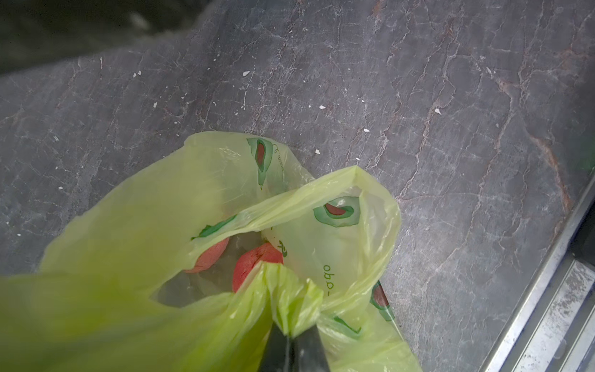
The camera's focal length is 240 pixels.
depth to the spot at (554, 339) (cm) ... 22.8
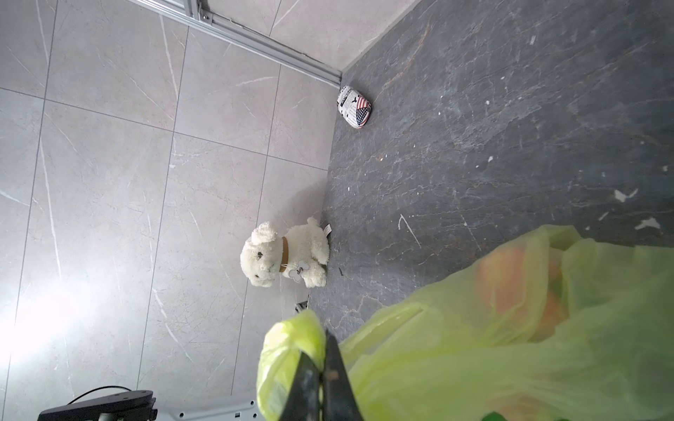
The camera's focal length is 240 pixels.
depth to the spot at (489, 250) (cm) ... 26.9
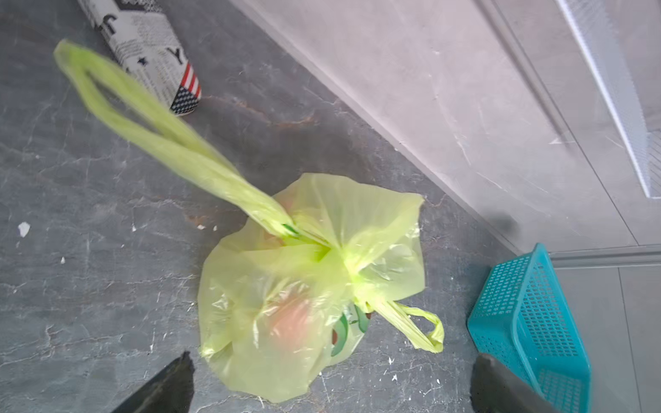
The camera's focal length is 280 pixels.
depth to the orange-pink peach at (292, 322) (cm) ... 21.9
